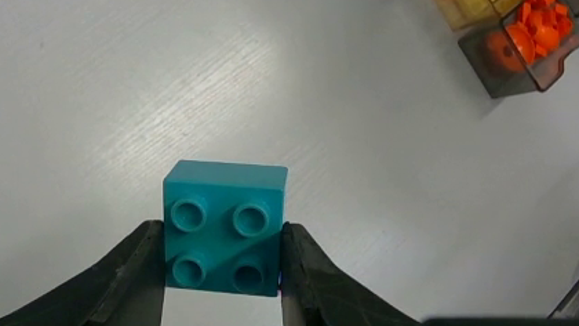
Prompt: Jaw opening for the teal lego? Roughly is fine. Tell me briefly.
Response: Close to 0.03 meters.

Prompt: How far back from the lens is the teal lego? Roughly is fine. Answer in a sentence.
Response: I'd say 0.14 meters.

